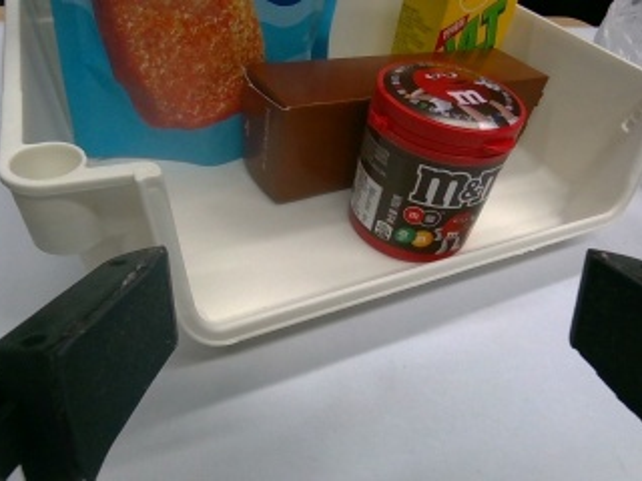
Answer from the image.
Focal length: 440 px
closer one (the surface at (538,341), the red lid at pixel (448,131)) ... the red lid at pixel (448,131)
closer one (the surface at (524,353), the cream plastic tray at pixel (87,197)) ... the cream plastic tray at pixel (87,197)
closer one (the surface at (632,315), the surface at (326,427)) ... the surface at (632,315)
